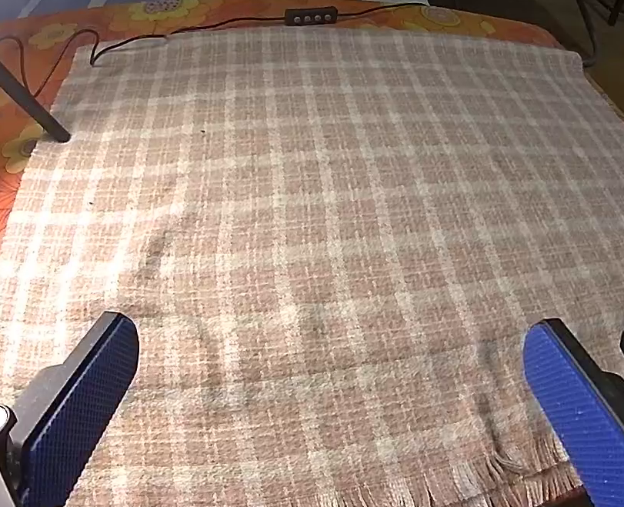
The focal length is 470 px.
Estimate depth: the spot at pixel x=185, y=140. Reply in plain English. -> The spot at pixel x=185, y=140 has a depth from the camera of 408 millimeters.
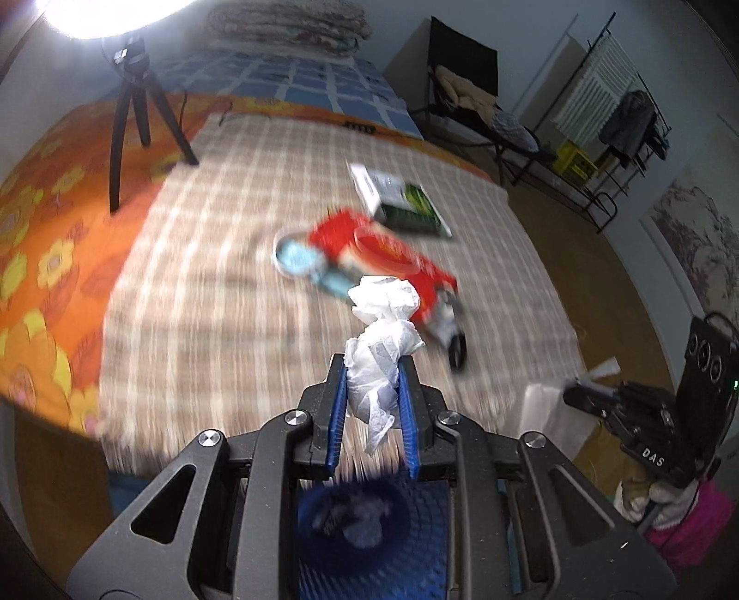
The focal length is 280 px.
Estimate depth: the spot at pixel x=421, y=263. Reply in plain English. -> The spot at pixel x=421, y=263 has a depth from the camera of 293 millimeters.
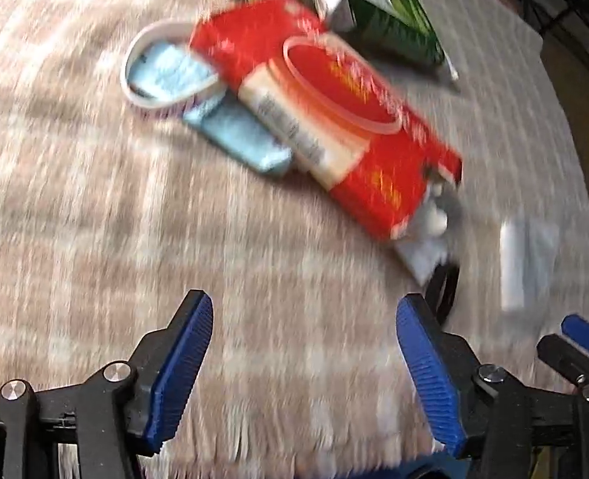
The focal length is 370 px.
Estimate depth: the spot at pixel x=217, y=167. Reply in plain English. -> The spot at pixel x=217, y=167 has a depth from the camera of 172 millimeters.
